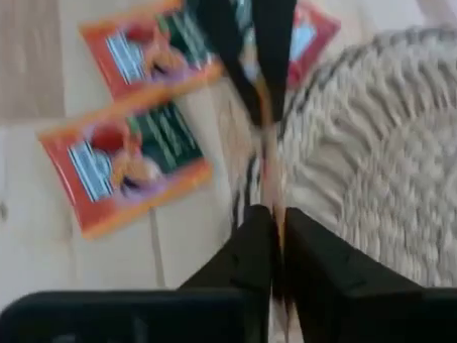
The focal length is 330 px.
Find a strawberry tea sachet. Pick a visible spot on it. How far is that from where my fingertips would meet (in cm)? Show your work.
Where the fingertips would meet: at (277, 219), depth: about 10.9 cm
Strawberry tea sachet: at (128, 159), depth: about 18.7 cm
Ahead = object depth - fingertip depth = 18.7 - 10.9 = 7.8 cm
Right of the fingertips: about -7.7 cm
Down from the fingertips: about -2.0 cm
Straight-line distance = sqrt(ahead^2 + right^2 + down^2) = sqrt(7.8^2 + (-7.7)^2 + (-2.0)^2) = 11.1 cm
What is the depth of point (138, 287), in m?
0.17
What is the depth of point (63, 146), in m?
0.18
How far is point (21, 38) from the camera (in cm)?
20.1
